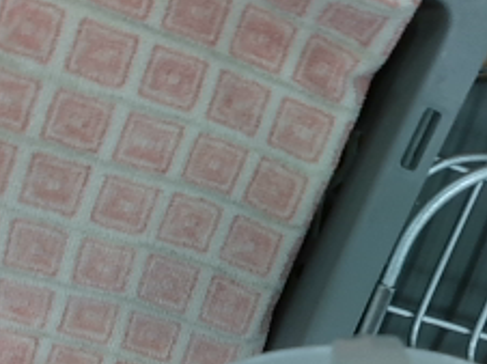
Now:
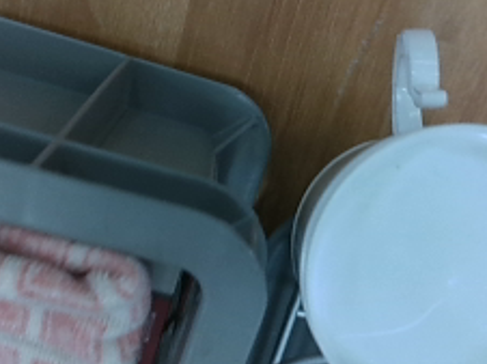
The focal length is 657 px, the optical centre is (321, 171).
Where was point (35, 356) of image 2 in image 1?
[286, 94]
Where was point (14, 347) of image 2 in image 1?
[268, 86]
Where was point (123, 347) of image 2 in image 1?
[359, 90]
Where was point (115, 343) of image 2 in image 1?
[356, 83]
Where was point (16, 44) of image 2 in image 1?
out of view
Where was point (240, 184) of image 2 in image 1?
hidden
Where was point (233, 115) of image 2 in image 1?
out of view
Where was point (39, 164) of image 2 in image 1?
out of view
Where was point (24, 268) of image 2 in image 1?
out of view
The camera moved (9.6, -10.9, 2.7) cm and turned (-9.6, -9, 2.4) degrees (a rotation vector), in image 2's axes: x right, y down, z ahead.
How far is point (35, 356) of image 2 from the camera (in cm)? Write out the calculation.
Match in image 1: (286, 94)
Lens distortion: small
With the camera's turn undone = (286, 94) rotated by (9.6, 9, -2.4) degrees = (385, -22)
Parallax in y = -22 − 356 = -378 px
Pixels from centre = -22 − 171 = -193 px
Depth = (focal length × move down − pixels from centre × move ahead) ÷ parallax = (657 × (-10.9) − (-193) × 2.7) ÷ (-378) = (-7161.3 − (-521.1)) ÷ (-378) = -6640.2 ÷ (-378) = 17.6 cm
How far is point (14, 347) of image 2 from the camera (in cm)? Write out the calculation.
Match in image 1: (268, 86)
Lens distortion: small
With the camera's turn undone = (268, 86) rotated by (9.6, 9, -2.4) degrees = (366, -29)
Parallax in y = -29 − 347 = -376 px
Pixels from centre = -29 − 171 = -200 px
Depth = (focal length × move down − pixels from centre × move ahead) ÷ parallax = (657 × (-10.9) − (-200) × 2.7) ÷ (-376) = (-7161.3 − (-540)) ÷ (-376) = -6621.3 ÷ (-376) = 17.6 cm
